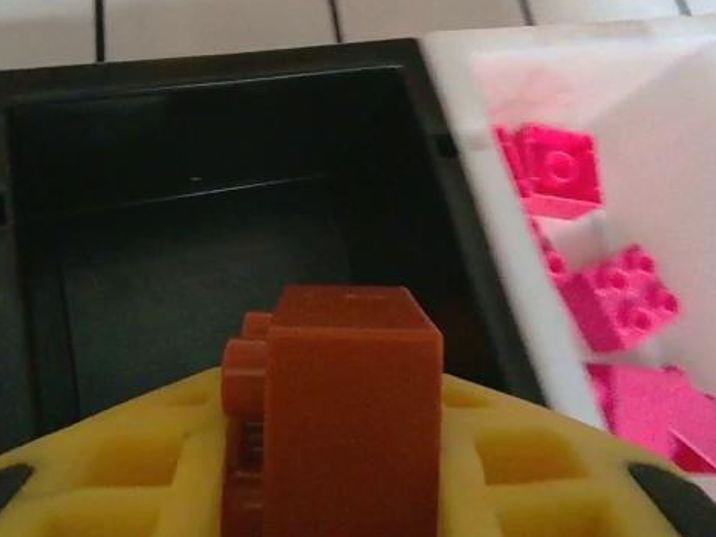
[request] Which side edge of the image, left or right, would the pink lego at (x=681, y=413) reach first if pushed sideways along the shortest route out?
A: left
B: right
[reply] B
[request] If the gripper is at the image centre, which way, left or right, must it move in the image to reach the magenta-pink lego at (x=620, y=303)?
A: right
B: left
[reply] A
